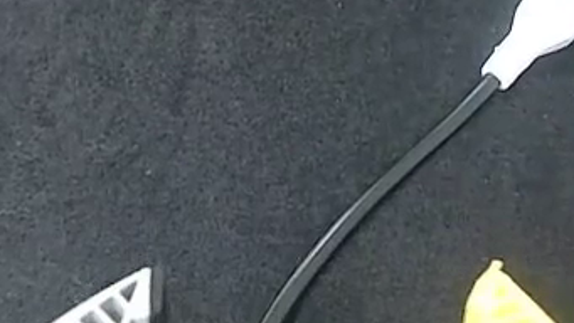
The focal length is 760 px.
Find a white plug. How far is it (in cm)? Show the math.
Location: (544, 24)
Edges: (519, 3), (573, 41)
Size in pixels = √((573 − 519)² + (41 − 3)²) = 66 px
Real size ≈ 2.0 cm
Distance from the camera = focal length × real size ÷ size in pixels = 760 × 2.0 ÷ 66 = 23.0 cm
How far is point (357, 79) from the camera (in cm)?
22.3
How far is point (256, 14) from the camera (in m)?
0.228
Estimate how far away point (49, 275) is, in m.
0.192
